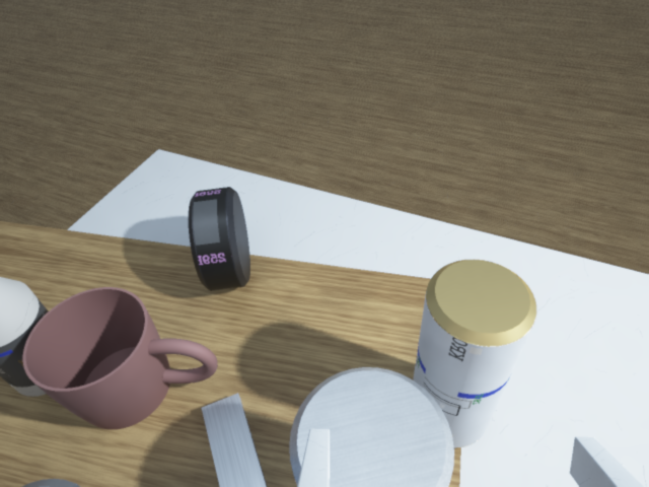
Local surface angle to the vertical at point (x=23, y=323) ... 1°
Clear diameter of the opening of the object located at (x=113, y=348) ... 7 cm
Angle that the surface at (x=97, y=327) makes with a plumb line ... 5°
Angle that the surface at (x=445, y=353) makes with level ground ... 90°
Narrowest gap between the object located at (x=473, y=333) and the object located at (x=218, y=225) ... 15 cm
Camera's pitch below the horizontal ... 46°
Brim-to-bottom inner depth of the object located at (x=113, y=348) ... 7 cm
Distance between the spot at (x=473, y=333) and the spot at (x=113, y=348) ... 28 cm
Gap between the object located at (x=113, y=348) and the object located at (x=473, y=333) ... 13 cm
